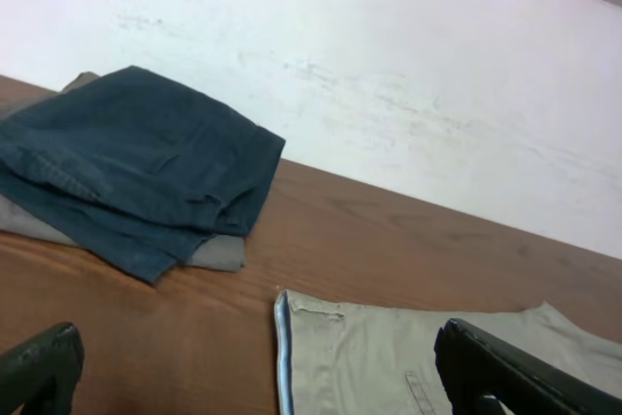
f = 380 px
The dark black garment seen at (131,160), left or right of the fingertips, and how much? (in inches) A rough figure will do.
left 5
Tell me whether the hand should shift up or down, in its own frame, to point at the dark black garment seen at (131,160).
down
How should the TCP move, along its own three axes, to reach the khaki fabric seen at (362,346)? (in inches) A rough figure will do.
right 3, down 7, forward 6
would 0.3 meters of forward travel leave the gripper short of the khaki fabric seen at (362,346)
No
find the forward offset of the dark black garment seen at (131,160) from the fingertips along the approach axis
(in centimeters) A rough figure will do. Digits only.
31
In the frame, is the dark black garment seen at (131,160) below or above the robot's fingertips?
Above
